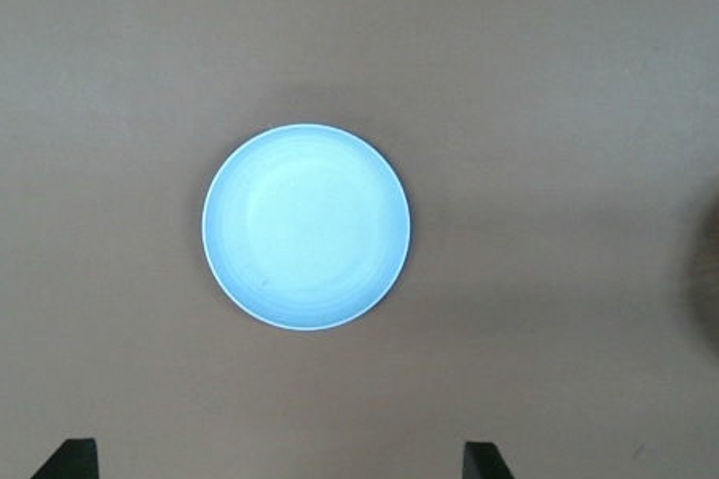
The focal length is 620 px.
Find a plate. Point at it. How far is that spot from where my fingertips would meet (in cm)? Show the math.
Where the fingertips would meet: pixel (280, 478), depth ≈ 16.4 cm
Plate: pixel (305, 225), depth ≈ 61.6 cm
Ahead = object depth − fingertip depth = 61.6 − 16.4 = 45.2 cm
Right of the fingertips ≈ -0.3 cm
Down from the fingertips ≈ -8.1 cm
Distance = √(ahead² + right² + down²) = √(45.2² + (-0.3)² + (-8.1)²) = 45.9 cm
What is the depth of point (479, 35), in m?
0.594
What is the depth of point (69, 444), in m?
0.144
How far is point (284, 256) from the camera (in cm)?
62.1
